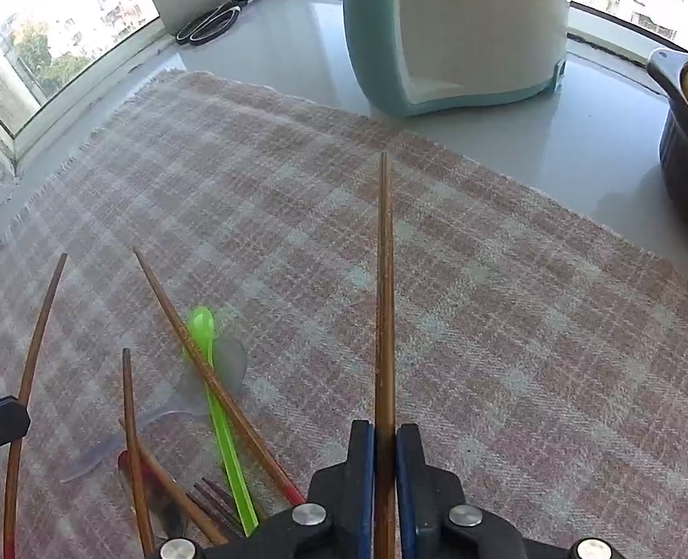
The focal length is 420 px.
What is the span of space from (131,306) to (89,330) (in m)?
0.040

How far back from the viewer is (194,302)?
240 millimetres

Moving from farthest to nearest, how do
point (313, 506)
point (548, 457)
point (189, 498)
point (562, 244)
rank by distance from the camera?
point (562, 244), point (189, 498), point (548, 457), point (313, 506)

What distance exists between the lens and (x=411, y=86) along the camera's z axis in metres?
0.239

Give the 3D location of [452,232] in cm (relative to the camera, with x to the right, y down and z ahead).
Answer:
(5.9, -2.6, 22.4)

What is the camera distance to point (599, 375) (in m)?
0.169

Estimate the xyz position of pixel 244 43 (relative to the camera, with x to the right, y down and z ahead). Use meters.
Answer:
(-0.120, -0.279, 0.428)

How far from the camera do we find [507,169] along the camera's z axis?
0.245m

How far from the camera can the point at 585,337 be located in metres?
0.180

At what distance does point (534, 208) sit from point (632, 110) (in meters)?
0.157

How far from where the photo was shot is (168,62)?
45.9 cm

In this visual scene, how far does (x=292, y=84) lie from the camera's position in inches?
13.56

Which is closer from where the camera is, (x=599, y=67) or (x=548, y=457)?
(x=548, y=457)

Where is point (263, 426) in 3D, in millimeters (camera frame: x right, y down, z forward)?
(-40, 71, 193)

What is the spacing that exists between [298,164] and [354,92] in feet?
0.299

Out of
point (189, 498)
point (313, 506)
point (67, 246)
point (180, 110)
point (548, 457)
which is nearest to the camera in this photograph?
point (313, 506)

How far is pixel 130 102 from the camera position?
41.5 centimetres

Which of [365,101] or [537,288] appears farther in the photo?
[365,101]

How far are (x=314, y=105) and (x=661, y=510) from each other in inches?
13.78

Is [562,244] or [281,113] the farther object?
[281,113]

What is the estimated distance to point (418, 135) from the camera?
0.272 metres

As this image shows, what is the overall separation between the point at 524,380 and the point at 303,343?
0.110 meters

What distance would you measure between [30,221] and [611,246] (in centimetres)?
50.8
